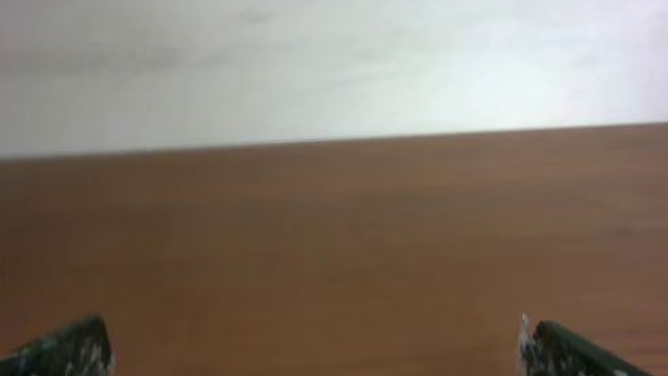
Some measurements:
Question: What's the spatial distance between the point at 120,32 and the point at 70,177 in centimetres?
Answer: 19.6

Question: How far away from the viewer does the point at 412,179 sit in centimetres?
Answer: 53.1

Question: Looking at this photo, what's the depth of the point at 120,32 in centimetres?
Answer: 54.8

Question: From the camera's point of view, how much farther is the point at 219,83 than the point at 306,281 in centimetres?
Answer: 21.2

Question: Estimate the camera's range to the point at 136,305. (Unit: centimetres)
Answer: 35.5

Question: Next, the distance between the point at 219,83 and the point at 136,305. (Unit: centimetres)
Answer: 33.2

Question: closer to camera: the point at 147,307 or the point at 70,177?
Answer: point at 147,307

